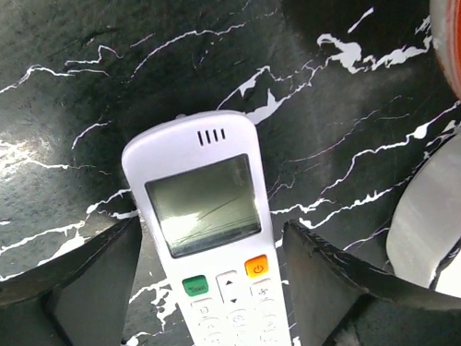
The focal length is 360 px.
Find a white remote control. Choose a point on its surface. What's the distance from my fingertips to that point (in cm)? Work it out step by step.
Where the fingertips would meet: at (209, 225), depth ≈ 14.9 cm
White remote control: at (193, 170), depth ≈ 12.0 cm
Ahead = object depth - fingertip depth = 12.0 - 14.9 = -2.9 cm
Right of the fingertips ≈ -0.5 cm
Down from the fingertips ≈ -2.2 cm
Total distance = √(ahead² + right² + down²) = √((-2.9)² + (-0.5)² + (-2.2)²) = 3.7 cm
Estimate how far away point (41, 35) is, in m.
0.109
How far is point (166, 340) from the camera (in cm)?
19.3
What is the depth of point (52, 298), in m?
0.068
